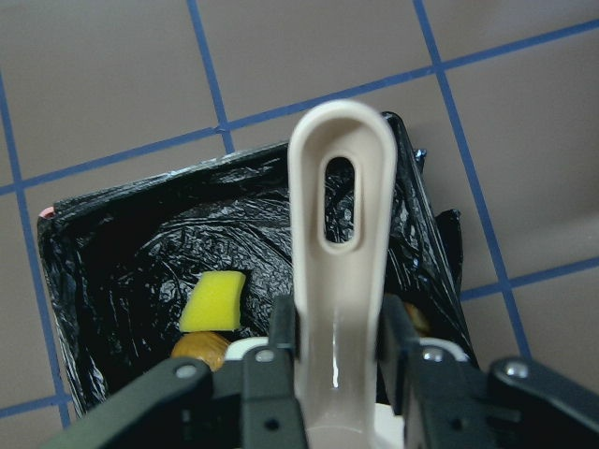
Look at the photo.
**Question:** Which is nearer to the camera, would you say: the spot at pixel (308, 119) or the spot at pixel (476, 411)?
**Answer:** Pretty sure it's the spot at pixel (476, 411).

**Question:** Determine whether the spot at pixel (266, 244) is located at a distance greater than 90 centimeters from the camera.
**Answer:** no

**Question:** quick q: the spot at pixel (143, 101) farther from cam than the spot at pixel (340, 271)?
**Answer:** yes

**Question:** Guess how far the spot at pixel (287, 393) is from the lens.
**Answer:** Estimated at 9.2 centimeters.

